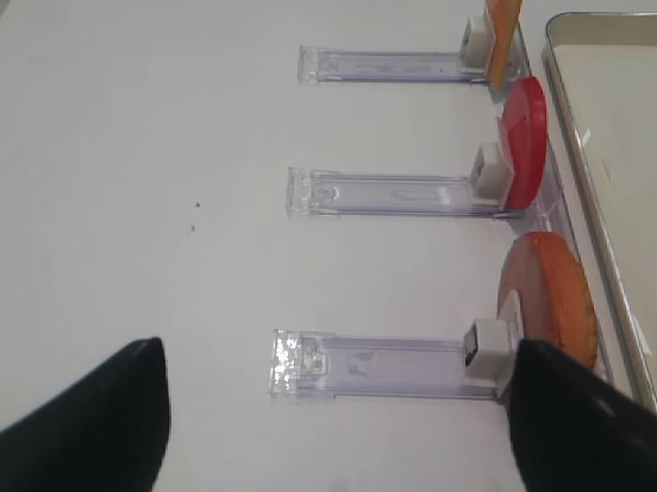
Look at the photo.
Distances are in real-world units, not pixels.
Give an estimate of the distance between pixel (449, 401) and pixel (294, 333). 9.4 centimeters.
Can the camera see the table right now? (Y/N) Y.
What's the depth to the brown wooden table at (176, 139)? Not in view.
